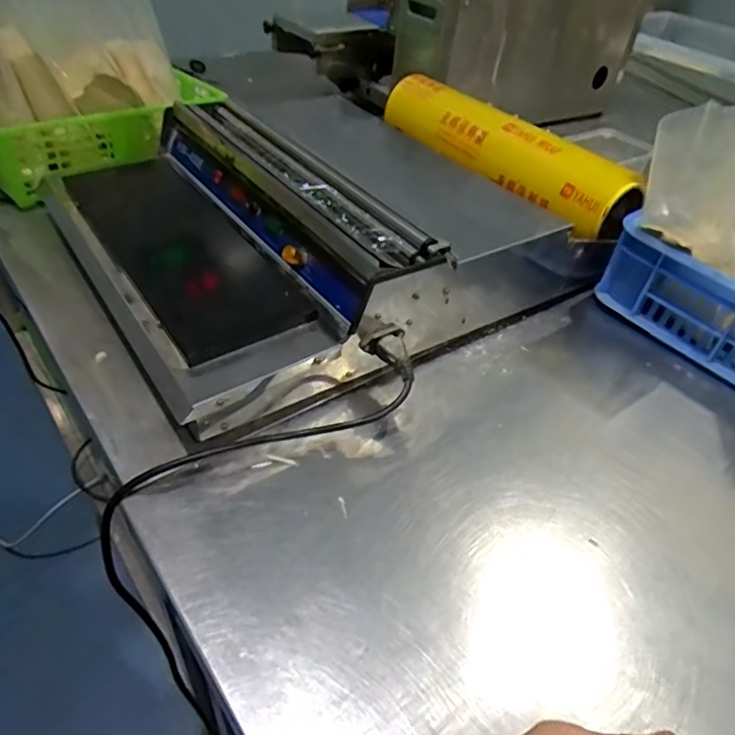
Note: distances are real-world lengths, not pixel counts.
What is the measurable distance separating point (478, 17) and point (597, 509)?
844 mm

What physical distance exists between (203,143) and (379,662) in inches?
24.66

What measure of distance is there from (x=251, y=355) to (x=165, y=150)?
16.51 inches

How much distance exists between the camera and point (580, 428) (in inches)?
21.31

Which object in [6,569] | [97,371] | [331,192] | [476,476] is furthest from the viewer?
[6,569]

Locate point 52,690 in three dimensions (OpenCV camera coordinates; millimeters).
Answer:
(-558, 572, 1011)

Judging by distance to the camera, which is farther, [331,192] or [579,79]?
[579,79]

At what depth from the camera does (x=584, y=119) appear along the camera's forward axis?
1231 millimetres

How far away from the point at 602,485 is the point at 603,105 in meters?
1.04

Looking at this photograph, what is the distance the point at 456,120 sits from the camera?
783 millimetres

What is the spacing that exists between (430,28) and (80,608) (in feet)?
3.88

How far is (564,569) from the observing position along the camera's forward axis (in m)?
0.43

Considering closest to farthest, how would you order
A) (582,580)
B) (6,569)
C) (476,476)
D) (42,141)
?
(582,580), (476,476), (42,141), (6,569)

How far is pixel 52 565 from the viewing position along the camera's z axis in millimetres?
1101

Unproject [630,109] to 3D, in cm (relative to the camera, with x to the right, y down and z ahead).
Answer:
(57.9, -56.8, 125.6)

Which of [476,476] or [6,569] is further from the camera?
[6,569]

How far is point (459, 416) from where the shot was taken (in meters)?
0.54

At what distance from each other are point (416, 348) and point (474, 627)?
0.27m

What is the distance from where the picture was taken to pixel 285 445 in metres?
0.49

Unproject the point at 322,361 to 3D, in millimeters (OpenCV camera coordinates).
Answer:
(-40, -6, 505)

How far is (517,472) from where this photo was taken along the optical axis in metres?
0.50

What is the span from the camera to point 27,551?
1098 mm

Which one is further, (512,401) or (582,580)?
(512,401)
